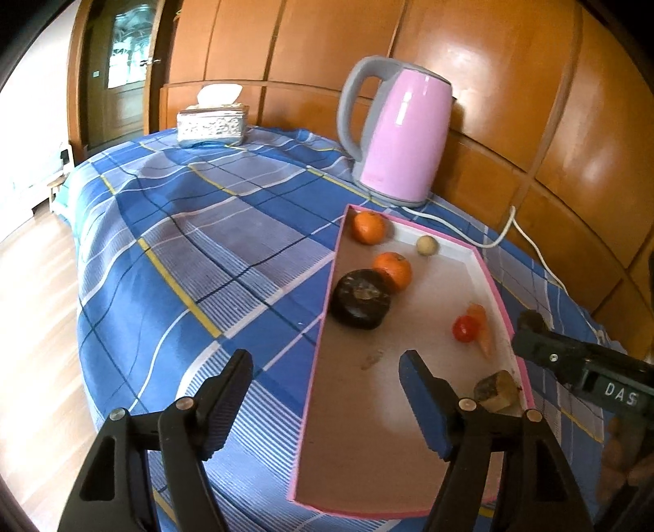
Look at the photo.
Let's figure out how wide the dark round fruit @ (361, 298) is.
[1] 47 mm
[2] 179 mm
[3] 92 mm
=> [1]
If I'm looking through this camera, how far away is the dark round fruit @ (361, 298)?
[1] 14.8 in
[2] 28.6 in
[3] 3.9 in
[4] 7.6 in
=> [4]
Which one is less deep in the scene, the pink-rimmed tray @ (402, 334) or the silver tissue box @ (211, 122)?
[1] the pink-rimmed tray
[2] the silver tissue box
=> [1]
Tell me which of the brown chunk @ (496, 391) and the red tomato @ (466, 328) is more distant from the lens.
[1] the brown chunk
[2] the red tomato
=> [2]
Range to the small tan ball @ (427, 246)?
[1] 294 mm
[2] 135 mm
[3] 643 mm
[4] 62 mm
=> [1]
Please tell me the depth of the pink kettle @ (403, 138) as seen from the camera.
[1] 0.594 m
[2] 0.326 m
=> [2]
